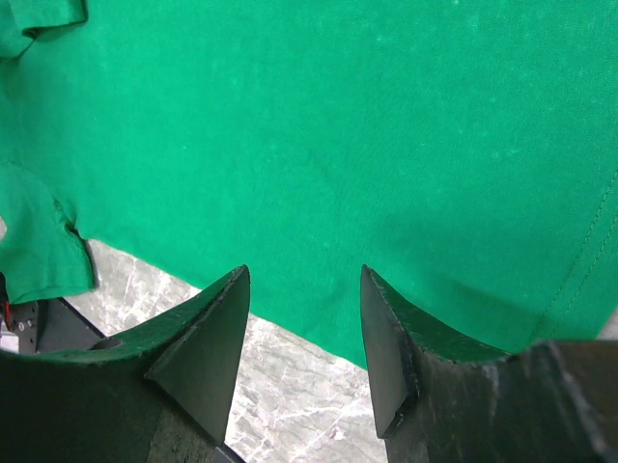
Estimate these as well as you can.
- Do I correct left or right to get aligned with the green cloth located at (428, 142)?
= right
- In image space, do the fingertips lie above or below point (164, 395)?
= above
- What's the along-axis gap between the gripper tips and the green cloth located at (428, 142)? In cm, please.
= 6.3
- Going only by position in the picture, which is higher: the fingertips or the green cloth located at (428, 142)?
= the green cloth located at (428, 142)
